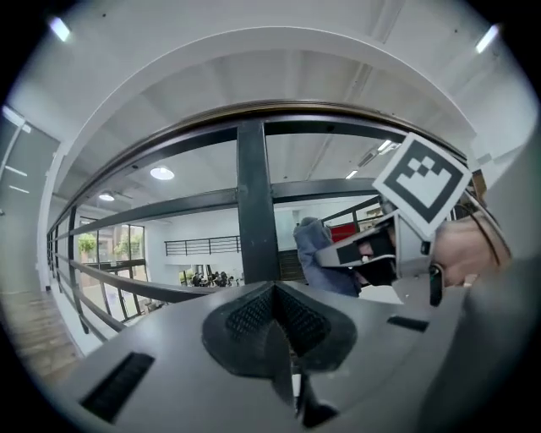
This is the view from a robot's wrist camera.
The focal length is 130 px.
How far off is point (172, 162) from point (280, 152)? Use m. 3.998 m
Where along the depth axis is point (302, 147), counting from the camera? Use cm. 423.5 cm
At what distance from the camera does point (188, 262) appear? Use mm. 6249 mm
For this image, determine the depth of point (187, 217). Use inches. 272.4 in
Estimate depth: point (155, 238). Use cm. 585.0 cm
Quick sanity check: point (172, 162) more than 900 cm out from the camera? nope
